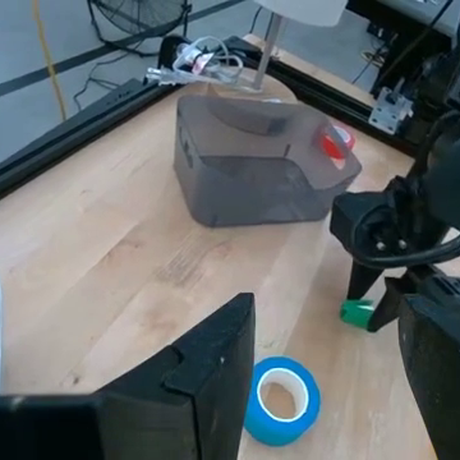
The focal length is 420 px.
Is the blue tape roll leftwards compared to the claw?
yes
Project the fingertip-to-blue tape roll vector onto the approach axis: how long is it? Measure in inches.
5.4
